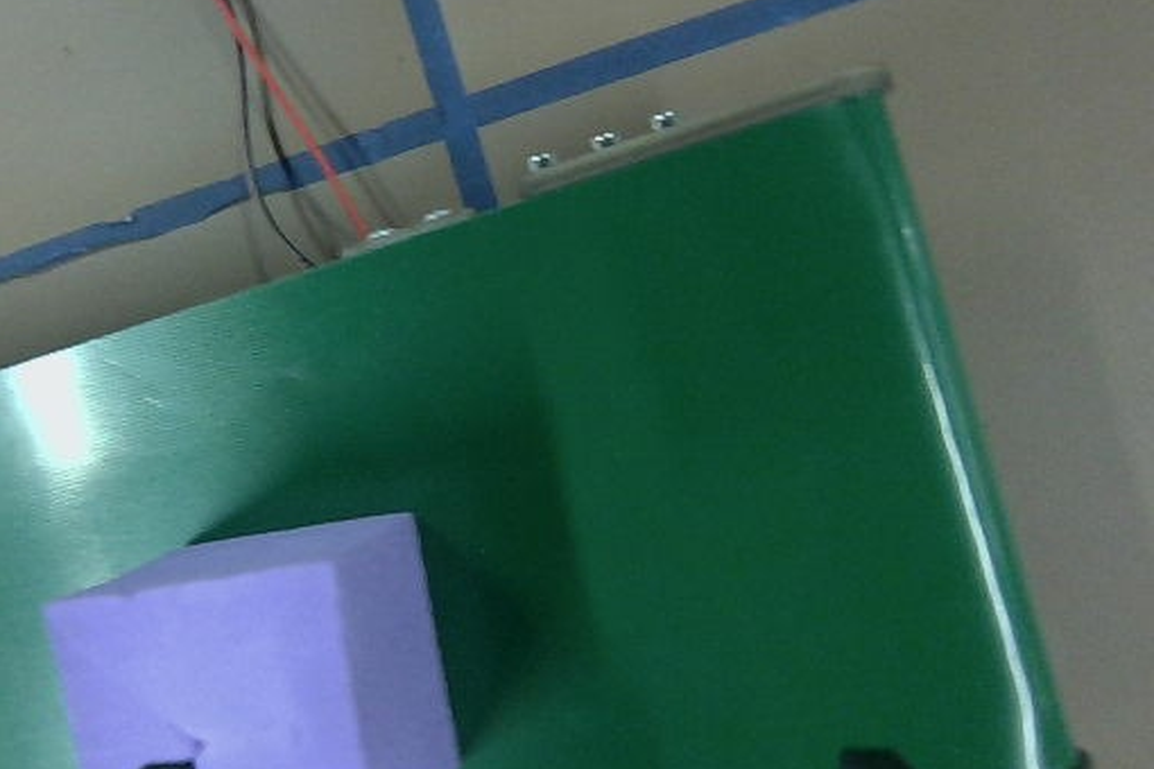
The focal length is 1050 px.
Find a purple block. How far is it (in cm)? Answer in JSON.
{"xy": [261, 704], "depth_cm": 19.5}
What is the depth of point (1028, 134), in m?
0.278
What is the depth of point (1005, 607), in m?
0.217
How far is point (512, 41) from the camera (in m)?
0.304
